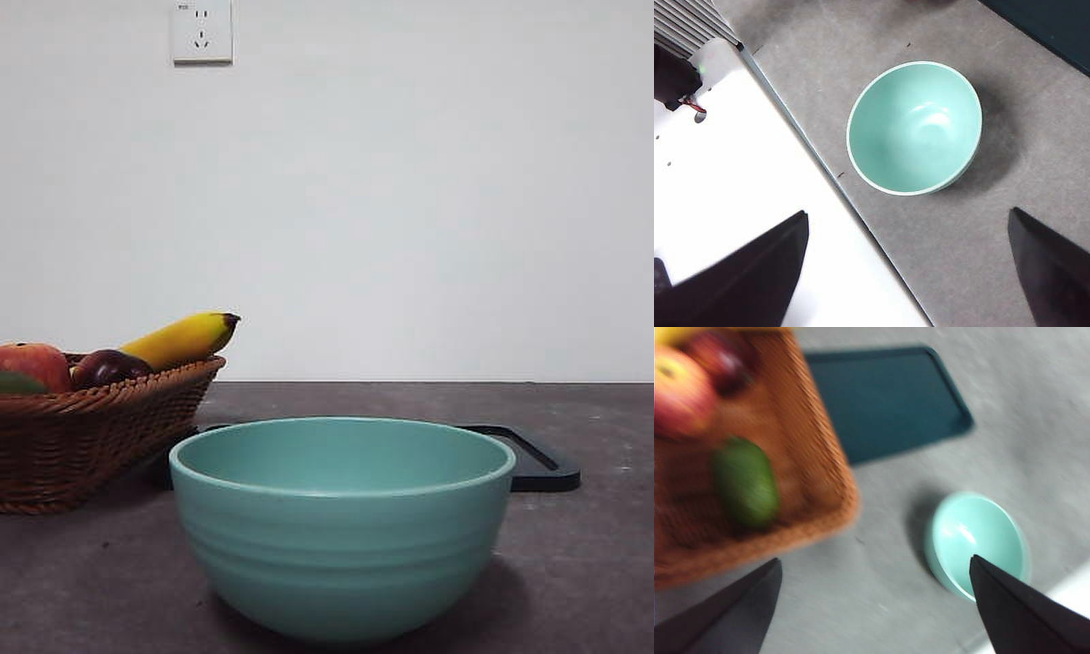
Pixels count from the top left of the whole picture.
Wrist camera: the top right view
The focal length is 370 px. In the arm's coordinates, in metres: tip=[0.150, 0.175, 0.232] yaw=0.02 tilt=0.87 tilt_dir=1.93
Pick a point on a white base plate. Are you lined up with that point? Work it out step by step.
White base plate: pixel (735, 181)
Where the gripper would land if lowered straight down: (1003, 272)
Gap right in the image ~ -0.287 m
Gap up in the image ~ 0.102 m
Image right, in the arm's axes = (cos(yaw), sin(yaw)) = (cos(0.02), sin(0.02)) = (1.000, 0.020)
Image up, in the arm's axes = (-sin(yaw), cos(yaw)) = (-0.020, 1.000)
Move = gap right * image right + gap up * image up = -0.287 * (1.000, 0.020) + 0.102 * (-0.020, 1.000) = (-0.289, 0.096) m
Goal = tip + move = (0.150, 0.175) + (-0.289, 0.096) = (-0.139, 0.271) m
Distance to move = sqrt((-0.289)**2 + 0.096**2) = 0.305 m
Lined up (within 0.02 m)? 0.305 >= 0.02, so no
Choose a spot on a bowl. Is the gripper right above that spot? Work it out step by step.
Bowl: pixel (914, 127)
Where the gripper would land if lowered straight down: (1003, 272)
Gap right in the image ~ -0.070 m
Gap up in the image ~ 0.134 m
Image right, in the arm's axes = (cos(yaw), sin(yaw)) = (cos(0.02), sin(0.02)) = (1.000, 0.020)
Image up, in the arm's axes = (-sin(yaw), cos(yaw)) = (-0.020, 1.000)
Move = gap right * image right + gap up * image up = -0.070 * (1.000, 0.020) + 0.134 * (-0.020, 1.000) = (-0.073, 0.133) m
Goal = tip + move = (0.150, 0.175) + (-0.073, 0.133) = (0.077, 0.308) m
Distance to move = sqrt((-0.073)**2 + 0.133**2) = 0.152 m
Lined up (within 0.02 m)? 0.152 >= 0.02, so no
